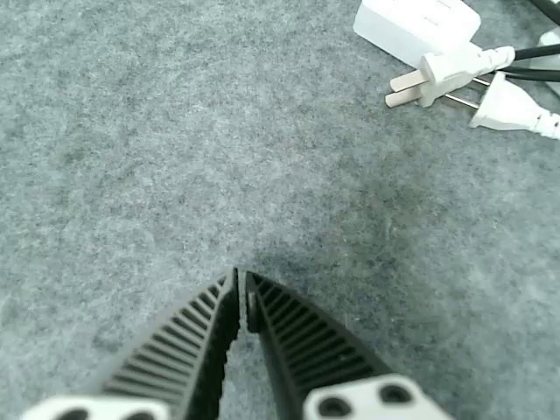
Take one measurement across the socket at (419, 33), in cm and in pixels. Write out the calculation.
Physical span ≈ 4.7 cm
Edge pixels: (357, 33), (474, 33)
Span in the image = 474 − 357 = 117 px
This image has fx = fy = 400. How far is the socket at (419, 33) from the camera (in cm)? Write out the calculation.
Distance from the camera = focal length × physical span ÷ span in the image = 400 × 4.7 ÷ 117 = 16.1 cm
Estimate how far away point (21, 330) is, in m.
0.155
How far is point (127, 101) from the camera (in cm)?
17.1
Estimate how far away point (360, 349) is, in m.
0.087
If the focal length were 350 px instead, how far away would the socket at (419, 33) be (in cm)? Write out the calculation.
Distance from the camera = focal length × physical span ÷ span in the image = 350 × 4.7 ÷ 117 = 14.1 cm
